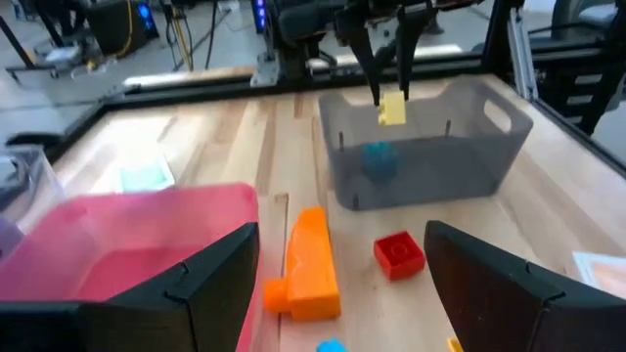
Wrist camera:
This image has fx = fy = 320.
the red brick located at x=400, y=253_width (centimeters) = 3.6
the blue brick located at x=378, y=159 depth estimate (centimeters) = 28.8
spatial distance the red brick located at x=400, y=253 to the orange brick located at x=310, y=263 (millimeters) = 77
